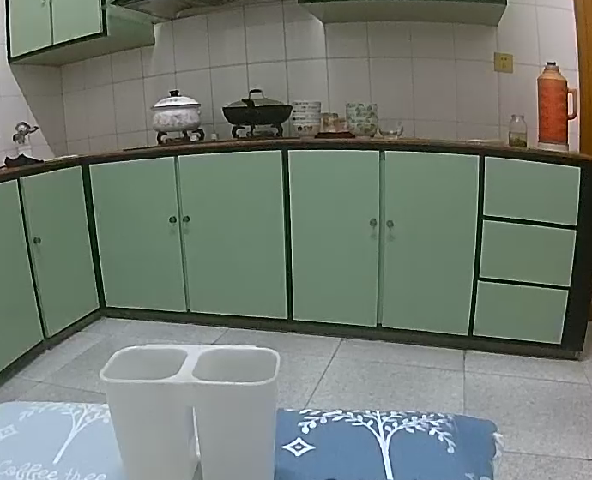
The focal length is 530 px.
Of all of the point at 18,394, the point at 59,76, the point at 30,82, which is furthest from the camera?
the point at 59,76

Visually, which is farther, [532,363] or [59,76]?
[59,76]

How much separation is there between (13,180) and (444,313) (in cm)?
174.3

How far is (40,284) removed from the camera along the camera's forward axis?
1.982 m

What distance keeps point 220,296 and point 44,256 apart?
30.47 inches

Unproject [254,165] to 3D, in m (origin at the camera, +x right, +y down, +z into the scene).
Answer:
(-0.158, -0.294, 2.059)

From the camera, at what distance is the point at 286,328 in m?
2.176

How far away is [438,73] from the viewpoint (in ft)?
7.498

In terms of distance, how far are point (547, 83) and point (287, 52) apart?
121.0cm

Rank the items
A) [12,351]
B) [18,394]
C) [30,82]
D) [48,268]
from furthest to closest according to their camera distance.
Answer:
1. [30,82]
2. [48,268]
3. [12,351]
4. [18,394]

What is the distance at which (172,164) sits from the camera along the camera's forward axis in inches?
84.80

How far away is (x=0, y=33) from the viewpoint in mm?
2311

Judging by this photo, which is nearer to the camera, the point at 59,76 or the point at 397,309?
the point at 397,309

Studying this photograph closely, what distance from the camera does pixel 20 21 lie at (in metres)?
2.310

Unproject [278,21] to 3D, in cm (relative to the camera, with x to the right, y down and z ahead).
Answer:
(-6.2, -108.6, 243.0)

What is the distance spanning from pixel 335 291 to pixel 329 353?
0.830ft

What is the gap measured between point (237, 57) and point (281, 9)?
1.091 feet

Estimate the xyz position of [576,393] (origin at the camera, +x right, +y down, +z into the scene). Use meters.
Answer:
(1.002, 0.479, 1.606)

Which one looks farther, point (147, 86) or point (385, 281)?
point (147, 86)

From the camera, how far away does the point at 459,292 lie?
6.341ft

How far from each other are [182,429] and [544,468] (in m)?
1.184

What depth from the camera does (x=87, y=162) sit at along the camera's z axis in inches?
89.08

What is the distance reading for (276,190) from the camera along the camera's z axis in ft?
6.743
